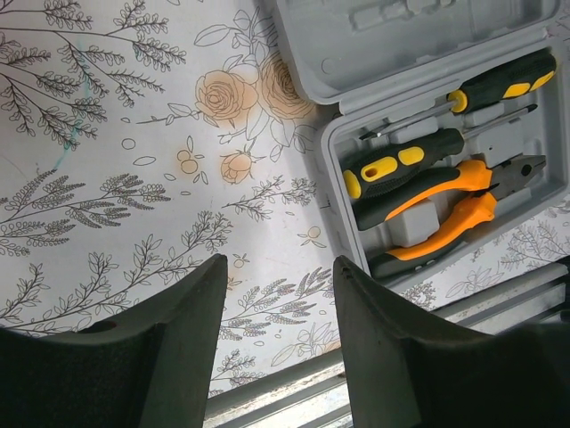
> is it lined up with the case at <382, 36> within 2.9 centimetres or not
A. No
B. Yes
A
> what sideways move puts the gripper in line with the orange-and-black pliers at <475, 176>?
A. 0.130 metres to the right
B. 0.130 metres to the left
A
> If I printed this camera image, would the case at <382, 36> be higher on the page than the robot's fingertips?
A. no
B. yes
B
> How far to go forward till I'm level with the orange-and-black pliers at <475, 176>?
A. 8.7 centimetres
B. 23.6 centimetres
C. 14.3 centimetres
A
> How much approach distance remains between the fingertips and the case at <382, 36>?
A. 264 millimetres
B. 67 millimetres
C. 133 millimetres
C
